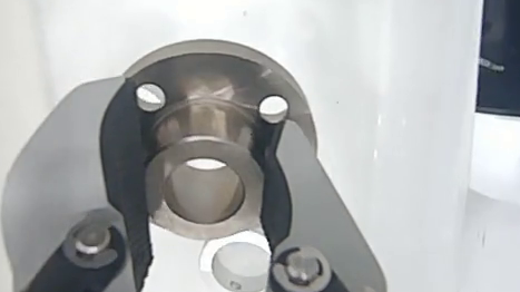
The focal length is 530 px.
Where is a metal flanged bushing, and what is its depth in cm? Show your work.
Location: (200, 124)
Opposite edges: (210, 41), (241, 229)
Apparent size = √((241 - 210)² + (229 - 41)²) = 191 px
Real size ≈ 4.7 cm
Distance = focal length × real size / apparent size = 530 × 4.7 / 191 = 13.0 cm
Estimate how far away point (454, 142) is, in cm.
16.0
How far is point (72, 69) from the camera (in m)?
0.282
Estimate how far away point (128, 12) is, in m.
0.264
